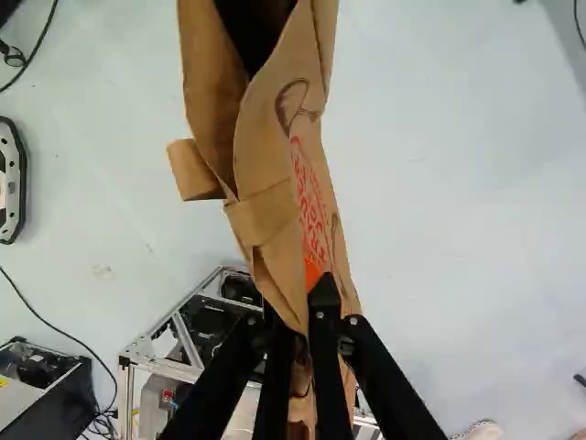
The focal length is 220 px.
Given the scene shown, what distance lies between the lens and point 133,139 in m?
0.860

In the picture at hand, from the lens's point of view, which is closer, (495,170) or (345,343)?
(345,343)

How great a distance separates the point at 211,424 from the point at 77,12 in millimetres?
1401

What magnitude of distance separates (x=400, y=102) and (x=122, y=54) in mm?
1056

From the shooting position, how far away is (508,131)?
781 mm

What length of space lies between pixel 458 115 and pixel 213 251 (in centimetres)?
109.7

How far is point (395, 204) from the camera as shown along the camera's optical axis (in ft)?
2.858

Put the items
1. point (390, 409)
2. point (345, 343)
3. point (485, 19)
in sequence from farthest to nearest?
point (485, 19) → point (345, 343) → point (390, 409)

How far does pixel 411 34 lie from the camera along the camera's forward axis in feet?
2.399

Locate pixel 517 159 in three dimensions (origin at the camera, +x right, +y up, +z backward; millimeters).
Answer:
(817, 267, -799)

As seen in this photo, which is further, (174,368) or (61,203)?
(61,203)

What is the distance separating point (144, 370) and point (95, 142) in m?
0.943

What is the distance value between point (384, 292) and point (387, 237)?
24.8 cm

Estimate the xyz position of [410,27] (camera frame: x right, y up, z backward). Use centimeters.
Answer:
(37.6, 69.6, -72.6)

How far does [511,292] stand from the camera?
2.996 ft

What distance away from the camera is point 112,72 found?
0.807 m

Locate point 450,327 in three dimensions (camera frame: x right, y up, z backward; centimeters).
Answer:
(67.1, -44.0, -96.7)

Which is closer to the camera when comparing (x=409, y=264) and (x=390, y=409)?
(x=390, y=409)

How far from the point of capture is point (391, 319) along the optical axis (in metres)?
0.977

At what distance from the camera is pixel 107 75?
2.656 feet

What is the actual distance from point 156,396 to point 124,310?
71.7cm

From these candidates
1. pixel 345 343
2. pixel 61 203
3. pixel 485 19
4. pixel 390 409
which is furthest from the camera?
pixel 61 203

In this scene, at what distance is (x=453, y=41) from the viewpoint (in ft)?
2.386
